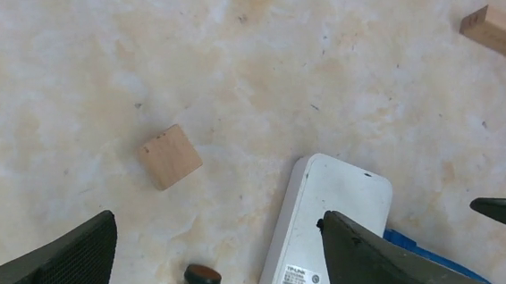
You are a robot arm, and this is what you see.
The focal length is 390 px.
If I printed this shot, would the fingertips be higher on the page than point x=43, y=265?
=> Yes.
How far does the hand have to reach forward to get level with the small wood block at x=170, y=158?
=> The remaining forward travel before the fingers are even with the small wood block at x=170, y=158 is 7.3 centimetres.
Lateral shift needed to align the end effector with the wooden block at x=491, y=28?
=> Relative to the jaws, the side-to-side position of the wooden block at x=491, y=28 is 21.9 centimetres to the right.
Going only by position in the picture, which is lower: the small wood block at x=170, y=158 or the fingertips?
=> In the picture, the fingertips appear lower than the small wood block at x=170, y=158.
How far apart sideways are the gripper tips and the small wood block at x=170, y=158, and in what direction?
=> To line the gripper up with the small wood block at x=170, y=158, it needs to move 3.0 centimetres to the left.
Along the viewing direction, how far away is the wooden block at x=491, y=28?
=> The camera depth at the wooden block at x=491, y=28 is 30.9 centimetres.
